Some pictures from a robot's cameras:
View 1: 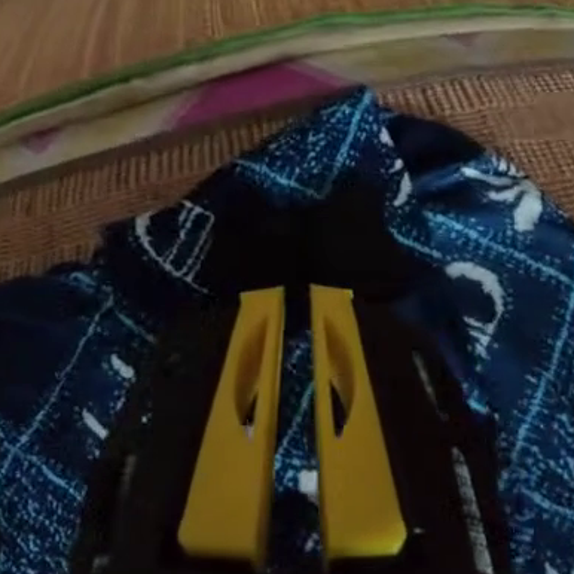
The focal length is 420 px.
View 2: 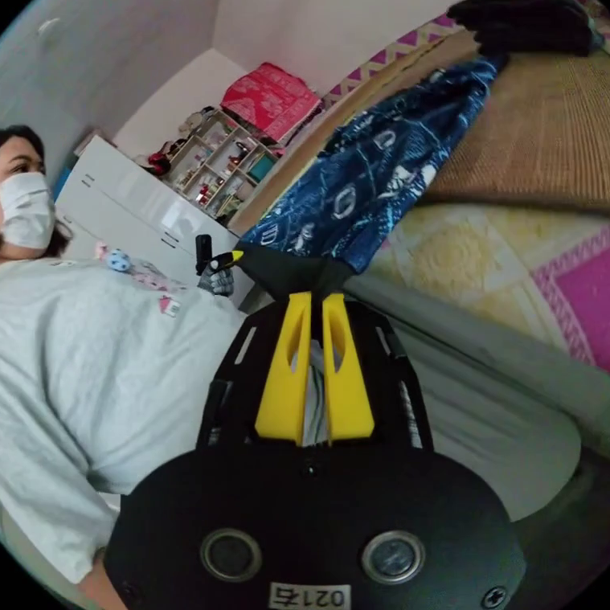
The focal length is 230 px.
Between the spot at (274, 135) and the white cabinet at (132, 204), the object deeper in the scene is the spot at (274, 135).
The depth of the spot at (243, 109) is 2381 mm.
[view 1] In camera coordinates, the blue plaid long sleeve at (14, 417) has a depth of 246 mm.
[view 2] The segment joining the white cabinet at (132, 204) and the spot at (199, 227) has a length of 931 mm.
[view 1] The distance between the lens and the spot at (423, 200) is 267 mm.
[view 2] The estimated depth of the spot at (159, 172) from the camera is 2370 mm.
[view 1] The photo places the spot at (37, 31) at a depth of 442 mm.
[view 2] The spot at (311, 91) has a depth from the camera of 2374 mm.
